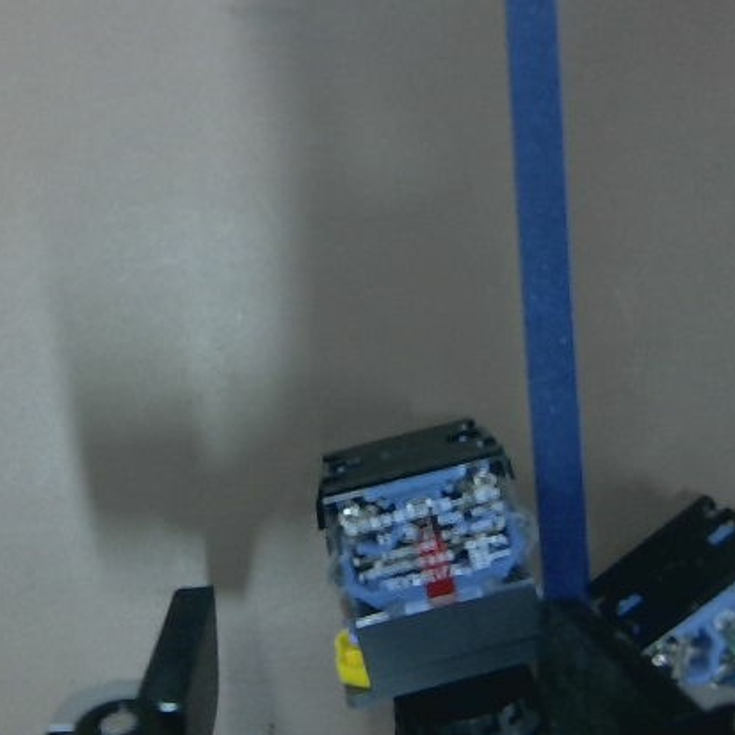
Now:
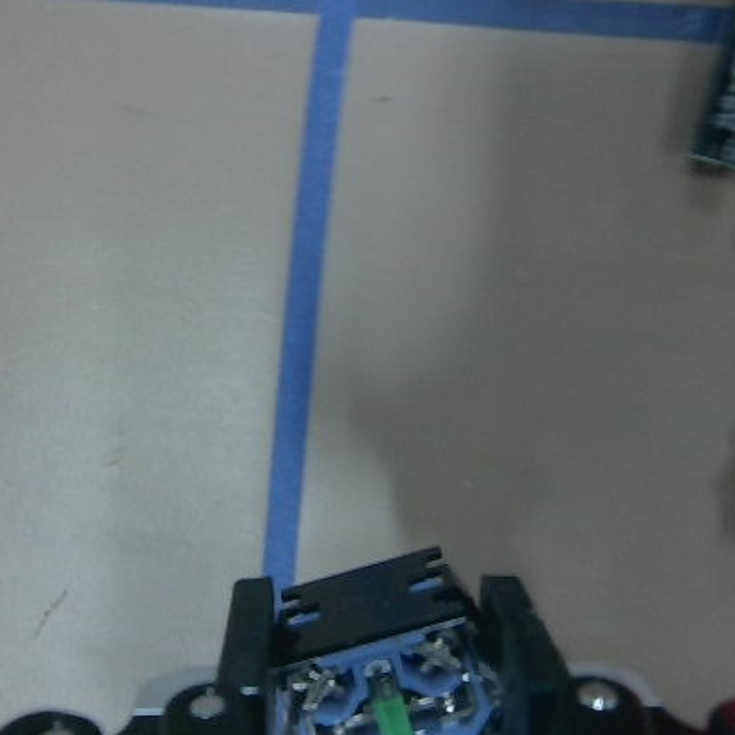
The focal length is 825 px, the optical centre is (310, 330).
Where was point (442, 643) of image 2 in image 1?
moved
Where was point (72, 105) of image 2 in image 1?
[149, 22]
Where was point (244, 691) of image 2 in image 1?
on the gripper
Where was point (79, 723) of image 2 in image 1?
on the gripper
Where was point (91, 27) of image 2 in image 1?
out of view
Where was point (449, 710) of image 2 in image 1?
moved
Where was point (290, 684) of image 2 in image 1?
moved
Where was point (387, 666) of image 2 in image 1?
moved
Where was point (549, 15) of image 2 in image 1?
out of view
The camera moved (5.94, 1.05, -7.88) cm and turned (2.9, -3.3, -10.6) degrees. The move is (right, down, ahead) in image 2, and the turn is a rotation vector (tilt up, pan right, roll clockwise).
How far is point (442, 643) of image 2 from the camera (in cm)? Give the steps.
Same point in image 1: it moved, so can't triangulate
Depth: about 14.2 cm
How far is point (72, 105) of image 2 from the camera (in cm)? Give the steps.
Same point in image 1: (149, 22)
Lens distortion: small
With the camera's turn undone = (149, 22) rotated by (-2.9, 3.3, 10.6) degrees = (254, 51)
Shift in x = 254 - 72 = 182 px
Pixels from centre = 254 - 310 = -56 px
Depth = (focal length * move right - pixels from centre * move ahead) / shift = (825 * 5.94 - (-56) * (-7.88)) / 182 = (4900.5 - 441.28) / 182 = 4459.22 / 182 = 24.5 cm
